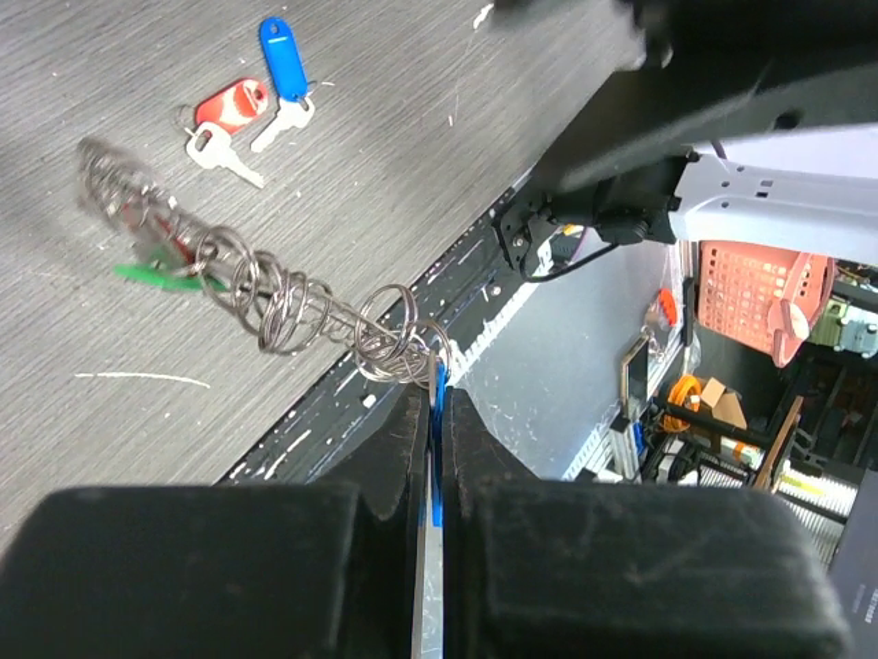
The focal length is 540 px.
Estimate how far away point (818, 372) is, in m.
4.695
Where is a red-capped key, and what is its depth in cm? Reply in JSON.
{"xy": [242, 102], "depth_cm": 32.3}
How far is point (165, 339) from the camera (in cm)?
33.2
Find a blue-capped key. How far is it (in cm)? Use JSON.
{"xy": [276, 35], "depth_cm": 32.7}
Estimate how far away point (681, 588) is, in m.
0.030
